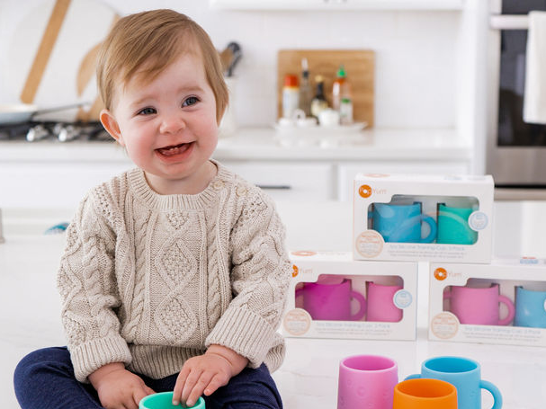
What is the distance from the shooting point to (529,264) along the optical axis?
1316mm

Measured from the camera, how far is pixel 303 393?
3.73 feet

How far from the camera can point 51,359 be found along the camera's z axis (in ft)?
3.57

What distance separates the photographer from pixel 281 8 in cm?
317

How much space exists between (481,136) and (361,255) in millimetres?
1698

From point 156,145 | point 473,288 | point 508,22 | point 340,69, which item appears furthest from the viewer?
point 340,69

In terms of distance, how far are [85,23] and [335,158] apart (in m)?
1.24

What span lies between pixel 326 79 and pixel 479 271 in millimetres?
2345

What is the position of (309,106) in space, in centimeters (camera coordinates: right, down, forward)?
(14, -38, 352)

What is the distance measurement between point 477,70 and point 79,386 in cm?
215

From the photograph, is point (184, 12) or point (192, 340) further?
point (184, 12)

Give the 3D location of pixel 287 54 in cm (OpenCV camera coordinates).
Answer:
(6, -59, 358)

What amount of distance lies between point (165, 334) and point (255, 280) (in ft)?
0.42

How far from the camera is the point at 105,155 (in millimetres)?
2993

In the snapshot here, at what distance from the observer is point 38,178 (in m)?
3.03

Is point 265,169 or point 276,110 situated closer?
point 265,169

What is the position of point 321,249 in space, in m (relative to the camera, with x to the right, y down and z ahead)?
(0.09, 0.09, 1.76)

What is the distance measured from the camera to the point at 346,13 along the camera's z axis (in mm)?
3543

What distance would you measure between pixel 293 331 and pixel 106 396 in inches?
15.9

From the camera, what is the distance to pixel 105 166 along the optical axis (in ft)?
9.90

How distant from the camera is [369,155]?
2.97 metres

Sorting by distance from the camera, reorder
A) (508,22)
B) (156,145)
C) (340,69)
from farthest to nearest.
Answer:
1. (340,69)
2. (508,22)
3. (156,145)

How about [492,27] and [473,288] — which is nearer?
[473,288]
